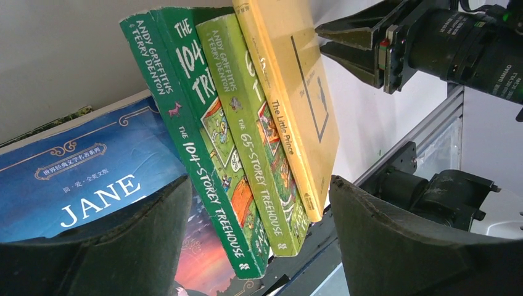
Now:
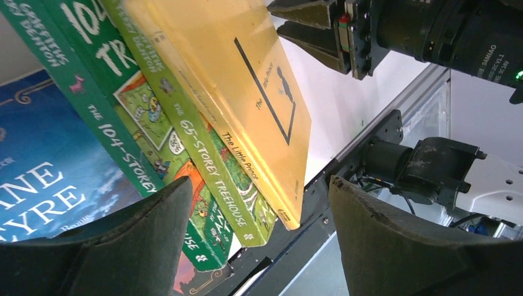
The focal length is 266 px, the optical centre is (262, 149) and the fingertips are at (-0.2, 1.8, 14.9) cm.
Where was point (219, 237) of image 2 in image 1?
[261, 249]
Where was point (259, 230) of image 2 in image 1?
[292, 241]
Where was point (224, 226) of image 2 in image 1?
[264, 239]
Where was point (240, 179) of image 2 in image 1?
[283, 190]
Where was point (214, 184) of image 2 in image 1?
[260, 193]
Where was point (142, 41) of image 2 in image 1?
[223, 66]
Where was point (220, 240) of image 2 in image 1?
[261, 251]
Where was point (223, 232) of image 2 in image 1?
[263, 245]
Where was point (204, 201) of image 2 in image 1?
[251, 215]
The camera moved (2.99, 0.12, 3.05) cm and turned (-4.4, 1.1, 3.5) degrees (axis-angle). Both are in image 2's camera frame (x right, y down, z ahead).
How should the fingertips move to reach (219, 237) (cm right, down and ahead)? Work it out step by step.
Same point in image 1: (261, 249)
Lens distortion: small
Without the rotation = (261, 249) rotated by (4.4, -1.1, -3.5) degrees = (261, 226)
Disparity in x = 261 - 219 = 42 px
Pixels from centre = 261 - 262 = -1 px
Depth = (focal length · move right - pixels from centre · move ahead) / disparity = (266 · 2.99 - (-1) · 3.05) / 42 = (795.34 - (-3.05)) / 42 = 798.39 / 42 = 19.0 cm
Right of the camera = (x - centre x) · depth / focal length = (219 - 262) · 19.0 / 266 = -3.1 cm
Down from the camera = (y - centre y) · depth / focal length = (237 - 149) · 19.0 / 266 = 6.3 cm
Offset = (right, down, depth) - fingertips = (-3.1, 6.3, 19.0) - (-0.2, 1.8, 14.9) = (-2.9, 4.5, 4.1) cm
If I closed now, would that point be between the fingertips? no
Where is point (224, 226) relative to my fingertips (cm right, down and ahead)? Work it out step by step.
Same point in image 1: (264, 239)
Lens distortion: small
Without the rotation = (264, 239) rotated by (4.4, -1.1, -3.5) degrees = (264, 217)
Disparity in x = 264 - 224 = 40 px
Pixels from centre = 264 - 262 = 2 px
Depth = (focal length · move right - pixels from centre · move ahead) / disparity = (266 · 2.99 - 2 · 3.05) / 40 = (795.34 - 6.1) / 40 = 789.24 / 40 = 19.7 cm
Right of the camera = (x - centre x) · depth / focal length = (224 - 262) · 19.7 / 266 = -2.8 cm
Down from the camera = (y - centre y) · depth / focal length = (226 - 149) · 19.7 / 266 = 5.7 cm
Offset = (right, down, depth) - fingertips = (-2.8, 5.7, 19.7) - (-0.2, 1.8, 14.9) = (-2.6, 3.9, 4.8) cm
If I closed now, would that point be between the fingertips? no
